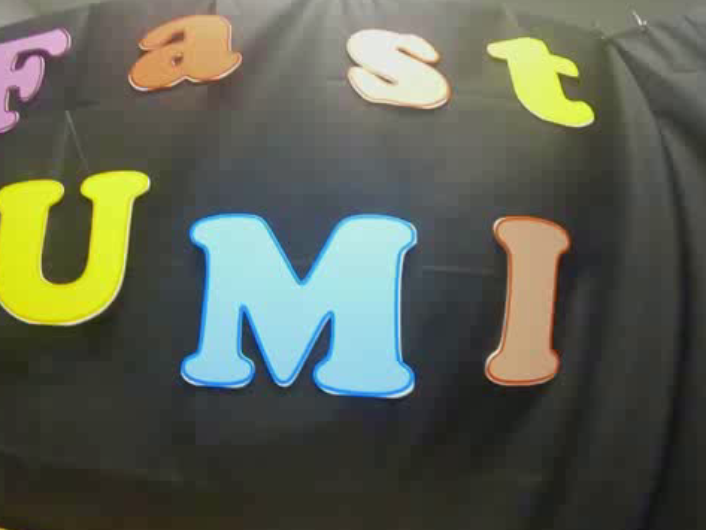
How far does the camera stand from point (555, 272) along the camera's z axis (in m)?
0.762

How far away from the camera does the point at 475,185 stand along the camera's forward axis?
0.775 m

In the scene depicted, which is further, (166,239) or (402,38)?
(402,38)

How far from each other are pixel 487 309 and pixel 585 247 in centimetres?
23.2

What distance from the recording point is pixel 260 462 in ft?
2.230

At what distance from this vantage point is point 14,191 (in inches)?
28.85

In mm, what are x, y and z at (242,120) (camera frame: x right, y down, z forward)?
(-163, -281, 773)

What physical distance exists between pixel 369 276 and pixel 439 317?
0.412 ft

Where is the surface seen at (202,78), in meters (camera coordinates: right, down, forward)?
(-0.231, -0.393, 0.789)

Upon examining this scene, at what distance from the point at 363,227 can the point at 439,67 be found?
390 mm

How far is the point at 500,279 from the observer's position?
0.753m

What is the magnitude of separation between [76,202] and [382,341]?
564 millimetres

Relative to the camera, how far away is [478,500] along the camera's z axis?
2.294 feet

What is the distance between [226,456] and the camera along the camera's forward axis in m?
0.677

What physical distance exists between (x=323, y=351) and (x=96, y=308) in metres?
0.371

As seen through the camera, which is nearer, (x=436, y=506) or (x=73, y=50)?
(x=436, y=506)

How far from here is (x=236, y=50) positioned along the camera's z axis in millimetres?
802

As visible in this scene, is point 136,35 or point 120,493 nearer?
point 120,493

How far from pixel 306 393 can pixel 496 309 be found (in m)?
0.330

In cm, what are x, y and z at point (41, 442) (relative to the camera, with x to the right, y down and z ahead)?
(-52.4, 33.2, 65.3)

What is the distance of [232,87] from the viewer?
2.576ft
